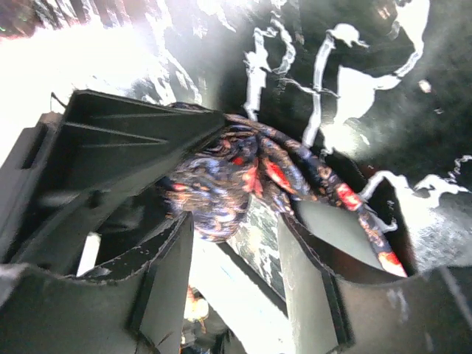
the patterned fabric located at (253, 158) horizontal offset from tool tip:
Right: 9 mm.
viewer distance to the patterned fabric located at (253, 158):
146 mm.
